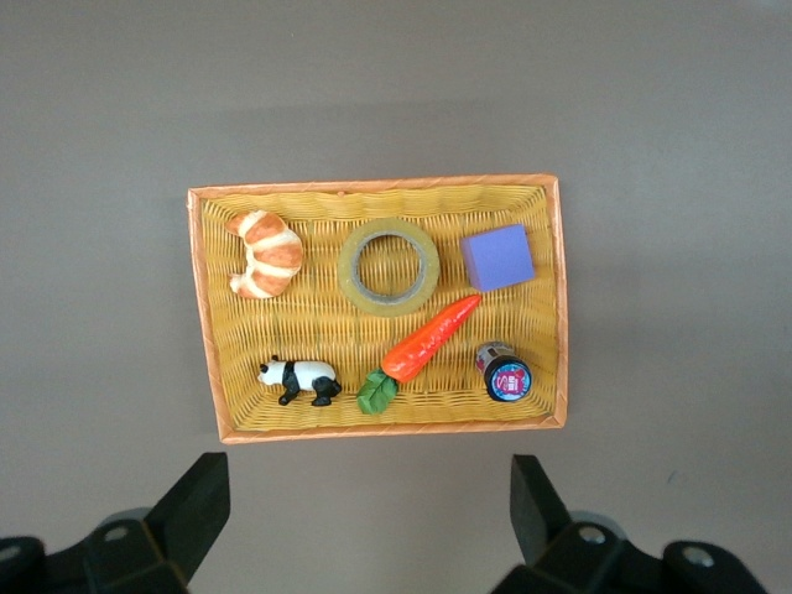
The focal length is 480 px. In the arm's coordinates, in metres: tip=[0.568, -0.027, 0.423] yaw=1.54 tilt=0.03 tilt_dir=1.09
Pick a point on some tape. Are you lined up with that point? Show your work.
Tape: pixel (386, 306)
Where the gripper would land: (384, 319)
Error right in the picture ≈ 0.003 m
Error up in the picture ≈ 0.021 m
Picture right, in the arm's axes = (cos(yaw), sin(yaw)) = (cos(1.54), sin(1.54)) = (0.031, 1.000)
Picture up, in the arm's axes = (-sin(yaw), cos(yaw)) = (-1.000, 0.031)
Move = error right * picture right + error up * picture up = 0.003 * (0.031, 1.000) + 0.021 * (-1.000, 0.031) = (-0.021, 0.004) m
New position = tip + move = (0.568, -0.027) + (-0.021, 0.004) = (0.547, -0.023) m
Distance to move = sqrt((-0.021)^2 + 0.004^2) = 0.021 m
Lined up (within 0.02 m)? 0.021 >= 0.02, so no
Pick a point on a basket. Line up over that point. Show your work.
Basket: pixel (306, 324)
Where the gripper would land: (384, 319)
Error right in the picture ≈ -0.095 m
Error up in the picture ≈ -0.005 m
Picture right, in the arm's axes = (cos(yaw), sin(yaw)) = (cos(1.54), sin(1.54)) = (0.031, 1.000)
Picture up, in the arm's axes = (-sin(yaw), cos(yaw)) = (-1.000, 0.031)
Move = error right * picture right + error up * picture up = -0.095 * (0.031, 1.000) + (-0.005) * (-1.000, 0.031) = (0.002, -0.095) m
New position = tip + move = (0.568, -0.027) + (0.002, -0.095) = (0.570, -0.122) m
Distance to move = sqrt(0.002^2 + (-0.095)^2) = 0.095 m
Lined up already (within 0.02 m)? 0.095 >= 0.02, so no
